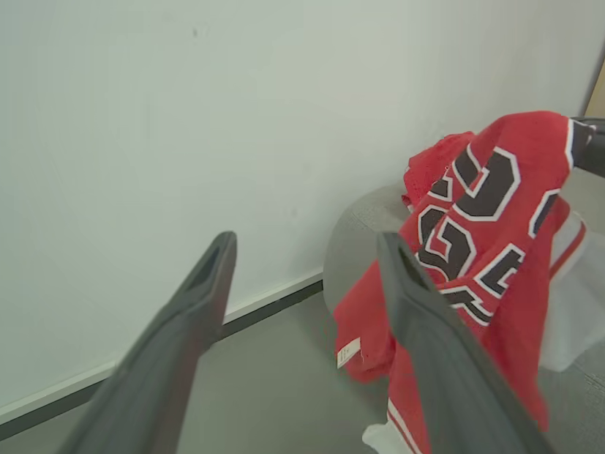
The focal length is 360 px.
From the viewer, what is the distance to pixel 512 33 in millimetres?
920

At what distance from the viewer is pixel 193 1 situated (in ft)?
1.577

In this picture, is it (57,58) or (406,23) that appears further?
(406,23)

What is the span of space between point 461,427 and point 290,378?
2.297 ft

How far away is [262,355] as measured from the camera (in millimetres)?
748

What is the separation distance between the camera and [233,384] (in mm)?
688

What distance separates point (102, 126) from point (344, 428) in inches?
24.78

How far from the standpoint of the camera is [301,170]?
721 millimetres

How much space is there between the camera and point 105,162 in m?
0.507

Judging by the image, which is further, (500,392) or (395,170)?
(395,170)

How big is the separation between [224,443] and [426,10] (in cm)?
91.8

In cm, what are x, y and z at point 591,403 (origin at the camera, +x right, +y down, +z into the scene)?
(30.2, 18.5, 34.9)

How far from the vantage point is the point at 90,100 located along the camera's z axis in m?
0.464

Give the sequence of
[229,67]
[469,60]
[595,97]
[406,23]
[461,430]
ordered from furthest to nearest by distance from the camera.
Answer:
[595,97]
[469,60]
[406,23]
[229,67]
[461,430]

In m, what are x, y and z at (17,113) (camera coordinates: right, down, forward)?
(-0.350, -0.139, 0.425)

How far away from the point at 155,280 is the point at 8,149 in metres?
0.299

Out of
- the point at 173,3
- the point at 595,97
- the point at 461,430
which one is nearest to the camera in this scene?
the point at 461,430

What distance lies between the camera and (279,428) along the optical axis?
2.038 ft

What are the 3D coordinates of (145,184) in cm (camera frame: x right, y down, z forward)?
(-24.5, -6.6, 55.3)

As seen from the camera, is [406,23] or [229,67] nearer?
[229,67]

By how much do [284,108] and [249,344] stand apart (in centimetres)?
49.8

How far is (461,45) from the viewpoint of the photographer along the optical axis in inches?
32.68

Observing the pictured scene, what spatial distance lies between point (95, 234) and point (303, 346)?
0.471m
